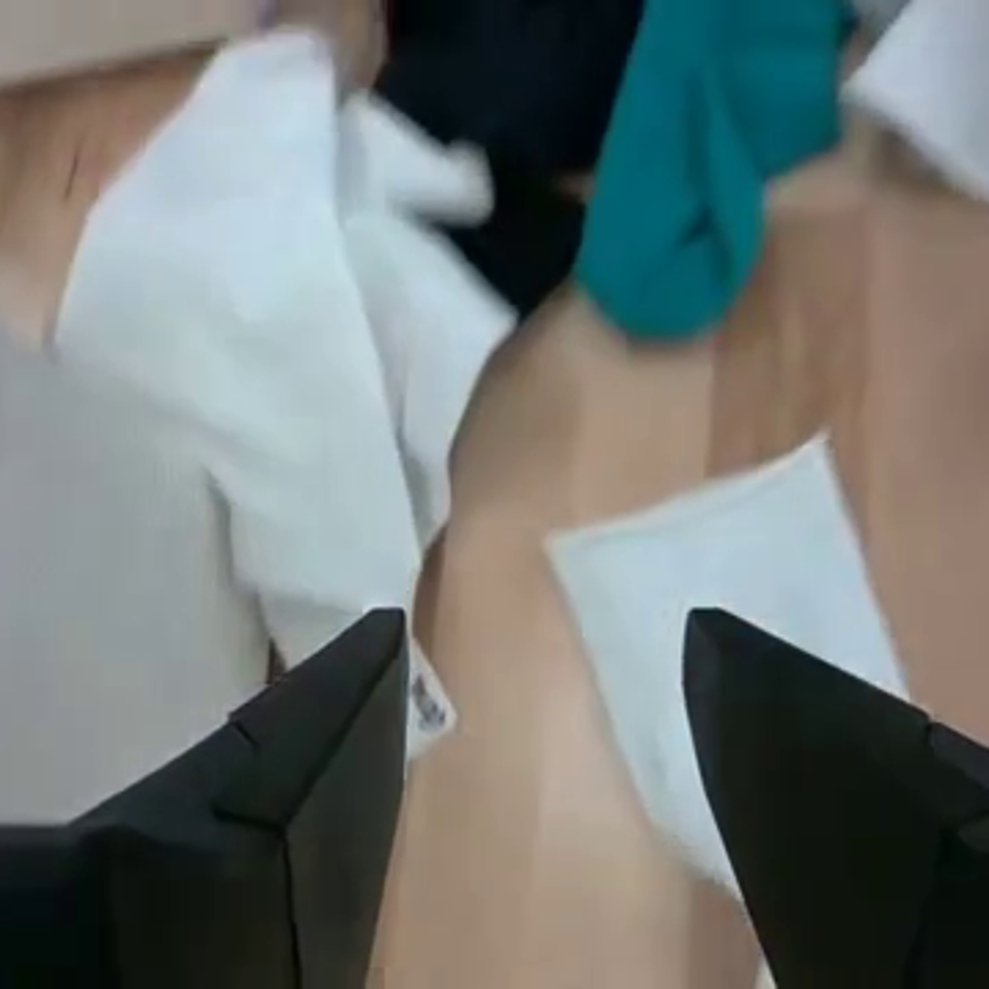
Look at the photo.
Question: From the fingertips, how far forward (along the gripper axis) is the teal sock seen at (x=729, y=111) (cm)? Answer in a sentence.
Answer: The along-axis distance from the fingertips to the teal sock seen at (x=729, y=111) works out to 22.0 cm.

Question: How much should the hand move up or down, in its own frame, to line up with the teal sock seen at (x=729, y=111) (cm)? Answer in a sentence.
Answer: In the gripper frame, the vertical correction needed to align with the teal sock seen at (x=729, y=111) is 7.7 cm up.

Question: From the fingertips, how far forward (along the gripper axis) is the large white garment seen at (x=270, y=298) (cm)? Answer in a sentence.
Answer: The along-axis distance from the fingertips to the large white garment seen at (x=270, y=298) works out to 20.4 cm.

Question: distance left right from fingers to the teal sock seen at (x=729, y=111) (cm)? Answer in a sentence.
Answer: With respect to the gripper tips, the lateral displacement of the teal sock seen at (x=729, y=111) is 7.8 cm to the right.

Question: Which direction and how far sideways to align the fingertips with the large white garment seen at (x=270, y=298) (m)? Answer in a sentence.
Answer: To line the gripper up with the large white garment seen at (x=270, y=298), it needs to move 0.073 m to the left.

